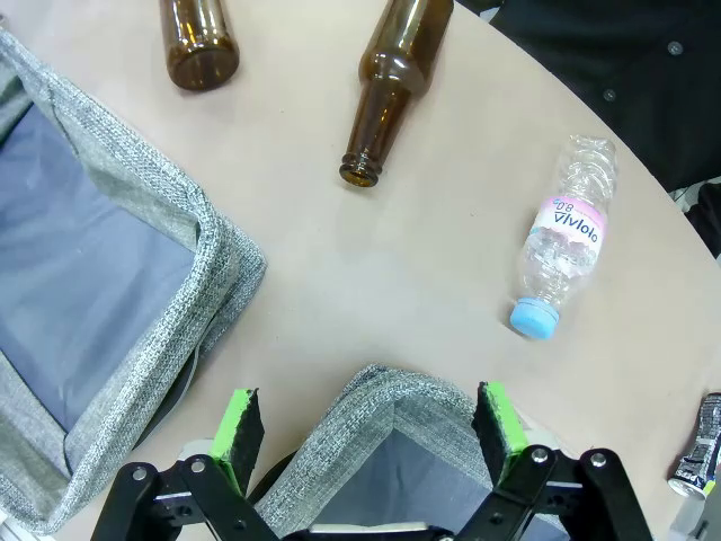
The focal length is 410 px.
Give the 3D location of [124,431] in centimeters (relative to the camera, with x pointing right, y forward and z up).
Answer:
(-11.1, 15.9, -7.1)

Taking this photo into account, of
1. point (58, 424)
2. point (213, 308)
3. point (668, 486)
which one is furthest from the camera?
point (668, 486)

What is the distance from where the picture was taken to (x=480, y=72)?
1.049ft

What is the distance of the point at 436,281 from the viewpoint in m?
0.283

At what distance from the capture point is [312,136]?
0.936 ft

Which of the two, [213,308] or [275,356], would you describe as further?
[275,356]

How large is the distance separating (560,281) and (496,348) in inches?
2.67

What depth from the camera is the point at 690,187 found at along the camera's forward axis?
1.138 ft

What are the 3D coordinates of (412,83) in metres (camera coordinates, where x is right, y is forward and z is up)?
(0.037, 0.261, 0.138)

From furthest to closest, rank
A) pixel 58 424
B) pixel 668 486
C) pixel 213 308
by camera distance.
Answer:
pixel 668 486
pixel 58 424
pixel 213 308

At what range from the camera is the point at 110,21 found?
0.275 metres

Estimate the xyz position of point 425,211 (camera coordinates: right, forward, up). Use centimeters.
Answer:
(4.7, 29.0, 5.0)

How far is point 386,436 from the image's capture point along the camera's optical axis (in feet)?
0.824

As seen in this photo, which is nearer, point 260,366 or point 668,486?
point 260,366

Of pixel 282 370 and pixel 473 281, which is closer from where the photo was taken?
pixel 282 370

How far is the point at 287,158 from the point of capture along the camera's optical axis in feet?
0.918

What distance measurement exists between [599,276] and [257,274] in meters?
0.278

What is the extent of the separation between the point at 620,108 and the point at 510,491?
407 mm

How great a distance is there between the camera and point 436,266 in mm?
284

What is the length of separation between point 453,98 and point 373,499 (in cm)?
31.4

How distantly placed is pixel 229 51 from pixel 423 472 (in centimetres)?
32.4

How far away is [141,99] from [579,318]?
0.397m

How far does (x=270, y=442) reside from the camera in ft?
0.814
